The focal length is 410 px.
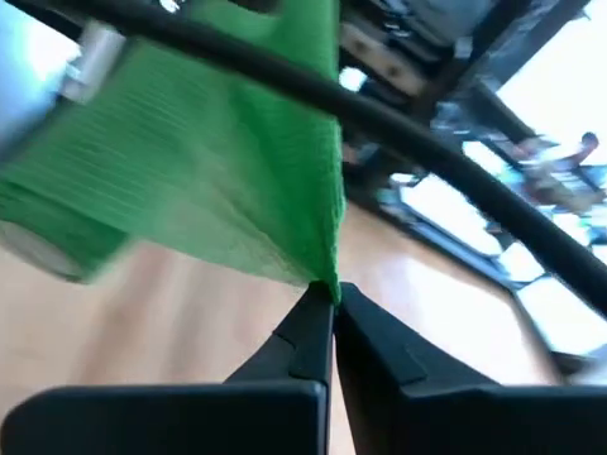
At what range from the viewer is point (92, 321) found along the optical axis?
252mm

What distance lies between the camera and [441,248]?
0.652m

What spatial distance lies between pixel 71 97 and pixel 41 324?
0.791 feet

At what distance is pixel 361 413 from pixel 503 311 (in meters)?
0.640

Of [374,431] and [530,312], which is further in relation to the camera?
[530,312]

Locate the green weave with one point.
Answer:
(211, 177)

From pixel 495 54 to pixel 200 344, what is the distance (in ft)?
1.489

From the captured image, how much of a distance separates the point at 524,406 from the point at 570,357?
0.726 meters

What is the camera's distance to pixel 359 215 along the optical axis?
573 mm

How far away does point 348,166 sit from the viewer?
60.6cm

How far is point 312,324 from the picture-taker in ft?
0.260

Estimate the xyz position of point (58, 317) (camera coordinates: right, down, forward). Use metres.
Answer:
(-0.147, 0.054, 0.241)

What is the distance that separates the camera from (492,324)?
58.2 centimetres

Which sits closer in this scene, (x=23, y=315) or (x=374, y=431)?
(x=374, y=431)

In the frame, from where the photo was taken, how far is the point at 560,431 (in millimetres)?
36

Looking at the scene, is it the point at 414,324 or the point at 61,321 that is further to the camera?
the point at 414,324

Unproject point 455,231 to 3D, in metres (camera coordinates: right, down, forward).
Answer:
(0.262, 0.007, 0.709)

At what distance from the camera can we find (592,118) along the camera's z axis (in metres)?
3.069
